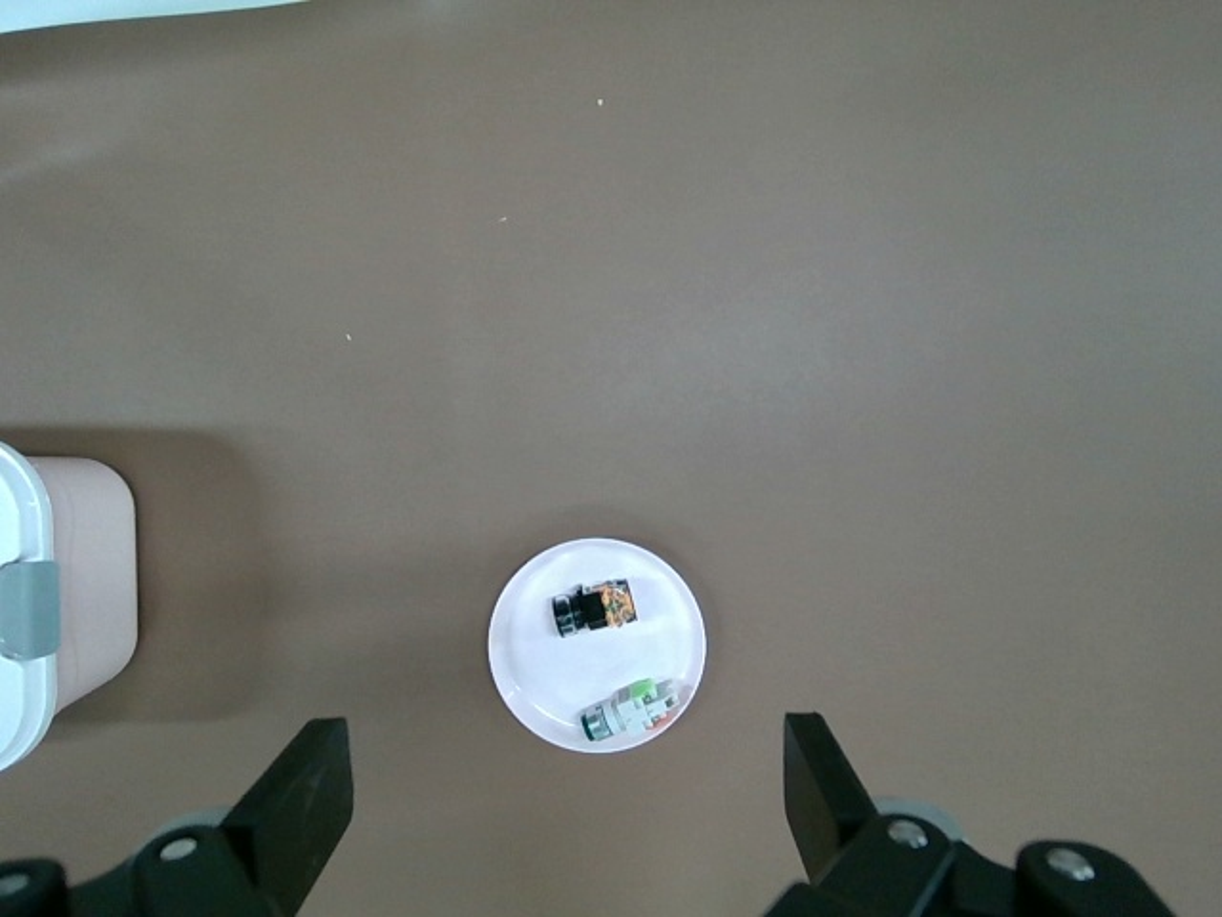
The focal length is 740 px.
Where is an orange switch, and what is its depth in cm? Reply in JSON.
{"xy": [596, 608], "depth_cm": 61.3}
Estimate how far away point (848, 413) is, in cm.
63.2
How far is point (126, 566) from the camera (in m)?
0.622
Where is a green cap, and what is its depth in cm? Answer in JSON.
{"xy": [634, 713], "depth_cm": 61.1}
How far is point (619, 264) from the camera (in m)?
0.631
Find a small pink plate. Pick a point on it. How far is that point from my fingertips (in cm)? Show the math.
Where the fingertips would meet: at (566, 730), depth ~ 16.4 cm
Small pink plate: at (545, 669), depth ~ 64.1 cm
Forward = object depth - fingertip depth = 64.1 - 16.4 = 47.7 cm
Right of the fingertips ~ -5.0 cm
Down from the fingertips ~ 12.1 cm
Distance = sqrt(forward**2 + right**2 + down**2) = sqrt(47.7**2 + (-5.0)**2 + 12.1**2) = 49.5 cm
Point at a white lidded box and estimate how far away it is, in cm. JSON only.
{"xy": [86, 575], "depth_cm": 56.6}
